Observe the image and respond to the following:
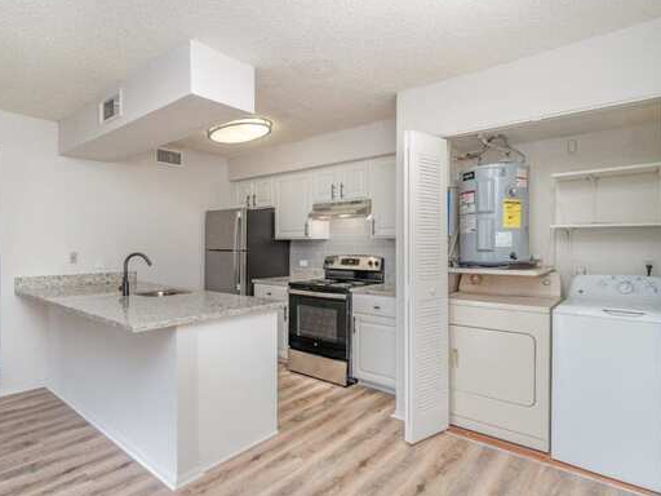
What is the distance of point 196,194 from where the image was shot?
4.76 metres

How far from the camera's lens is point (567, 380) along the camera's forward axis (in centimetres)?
221

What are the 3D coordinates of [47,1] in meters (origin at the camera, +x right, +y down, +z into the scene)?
(-1.29, -1.12, 1.86)

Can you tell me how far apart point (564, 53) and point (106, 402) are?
3.55m

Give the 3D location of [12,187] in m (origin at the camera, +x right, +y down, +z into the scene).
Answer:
(-2.66, -0.50, 3.38)

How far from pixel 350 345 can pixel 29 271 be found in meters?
2.86

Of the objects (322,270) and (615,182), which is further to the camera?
(322,270)

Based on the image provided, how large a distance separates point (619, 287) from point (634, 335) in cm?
60

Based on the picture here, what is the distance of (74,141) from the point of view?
11.1 feet

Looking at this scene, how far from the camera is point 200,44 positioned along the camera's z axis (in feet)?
7.29

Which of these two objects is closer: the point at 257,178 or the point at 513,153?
the point at 513,153

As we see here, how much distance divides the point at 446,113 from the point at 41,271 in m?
3.61

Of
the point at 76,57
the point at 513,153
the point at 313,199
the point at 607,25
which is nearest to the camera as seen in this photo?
the point at 607,25

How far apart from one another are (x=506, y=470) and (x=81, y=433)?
106 inches

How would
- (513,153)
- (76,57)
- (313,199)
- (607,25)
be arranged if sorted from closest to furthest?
(607,25)
(76,57)
(513,153)
(313,199)

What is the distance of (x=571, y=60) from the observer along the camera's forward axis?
220 centimetres

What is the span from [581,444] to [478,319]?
34.6 inches

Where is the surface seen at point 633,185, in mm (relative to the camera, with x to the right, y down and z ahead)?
(2080, -429, 2663)

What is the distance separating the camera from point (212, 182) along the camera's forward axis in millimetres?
4910

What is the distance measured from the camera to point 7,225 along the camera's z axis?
11.0 feet

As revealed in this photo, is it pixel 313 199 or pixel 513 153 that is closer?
pixel 513 153

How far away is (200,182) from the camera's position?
4799 millimetres

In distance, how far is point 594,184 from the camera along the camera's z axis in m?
2.81
